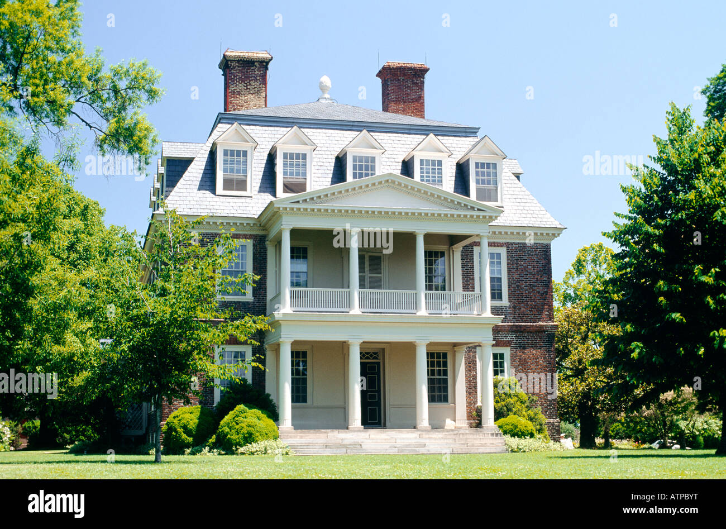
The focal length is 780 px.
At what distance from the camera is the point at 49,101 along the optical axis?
22.0 meters

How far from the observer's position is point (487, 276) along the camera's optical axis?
26.8m

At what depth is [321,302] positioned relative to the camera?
26.2 metres

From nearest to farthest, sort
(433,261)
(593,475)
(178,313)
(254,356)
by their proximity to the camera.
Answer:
(593,475) < (178,313) < (254,356) < (433,261)

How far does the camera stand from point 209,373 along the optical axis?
18.3 meters

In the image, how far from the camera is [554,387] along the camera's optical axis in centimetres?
2911

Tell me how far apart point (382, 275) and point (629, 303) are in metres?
9.62

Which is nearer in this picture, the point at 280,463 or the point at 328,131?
the point at 280,463

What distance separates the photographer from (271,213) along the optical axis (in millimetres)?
25953

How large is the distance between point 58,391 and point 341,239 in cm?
1117

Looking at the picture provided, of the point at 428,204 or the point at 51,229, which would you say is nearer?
the point at 51,229

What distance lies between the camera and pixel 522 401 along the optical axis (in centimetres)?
2755

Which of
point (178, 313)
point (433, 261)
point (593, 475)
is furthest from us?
point (433, 261)

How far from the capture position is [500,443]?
2488 centimetres

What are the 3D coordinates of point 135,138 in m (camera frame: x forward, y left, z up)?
(23.48, 6.88, 3.82)

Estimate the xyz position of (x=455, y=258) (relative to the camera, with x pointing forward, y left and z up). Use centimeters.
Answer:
(2912, -347, 21)

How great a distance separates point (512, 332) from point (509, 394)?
2623mm

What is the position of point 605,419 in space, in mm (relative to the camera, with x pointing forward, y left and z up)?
(34938, -10914, -6999)

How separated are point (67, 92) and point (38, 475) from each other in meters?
12.9

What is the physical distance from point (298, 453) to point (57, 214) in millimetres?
9586

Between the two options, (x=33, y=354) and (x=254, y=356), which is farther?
(x=254, y=356)

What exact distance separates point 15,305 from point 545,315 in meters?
18.9

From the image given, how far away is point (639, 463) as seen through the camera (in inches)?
695
